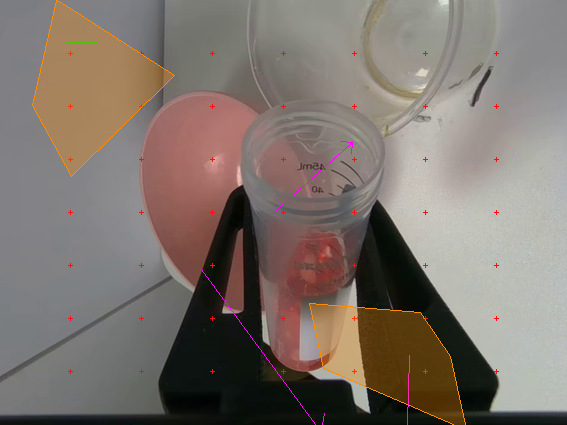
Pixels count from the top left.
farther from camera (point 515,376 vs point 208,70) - point 208,70
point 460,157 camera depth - 9 in
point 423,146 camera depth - 9 in
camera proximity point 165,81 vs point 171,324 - point 165,81
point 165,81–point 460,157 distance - 10 in
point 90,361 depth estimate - 15 in
